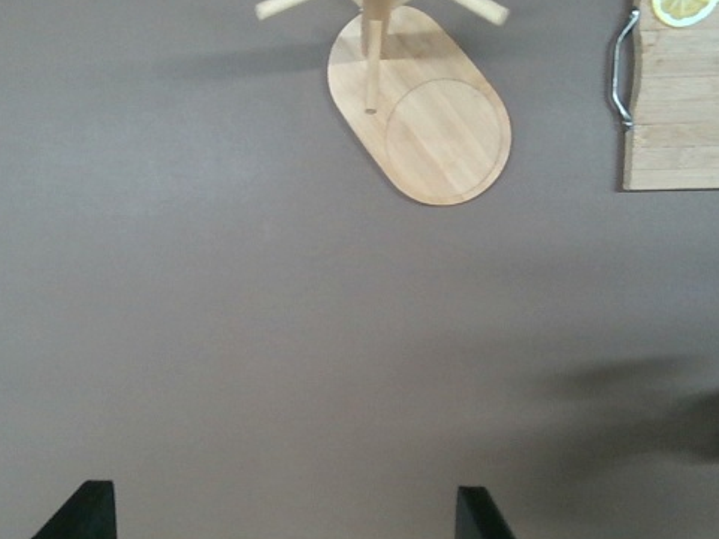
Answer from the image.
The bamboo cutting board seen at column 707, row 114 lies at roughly 60.4cm from the camera.
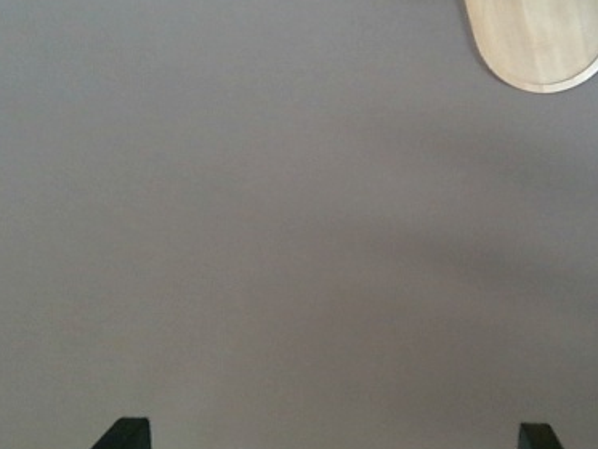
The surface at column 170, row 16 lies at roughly 56.9cm from the camera.
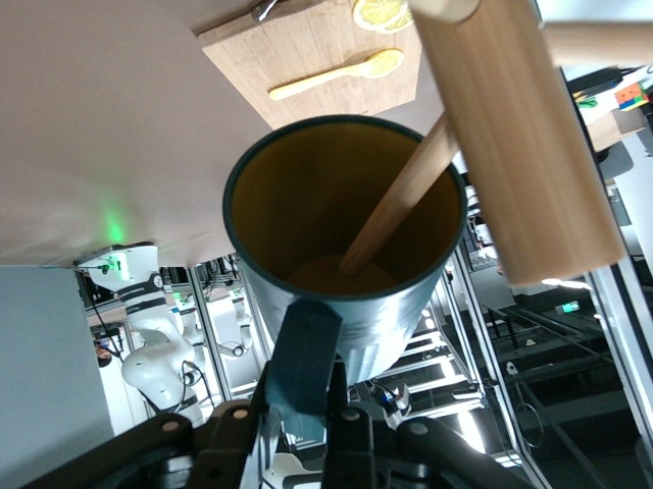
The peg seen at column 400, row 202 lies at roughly 12.6cm from the camera.
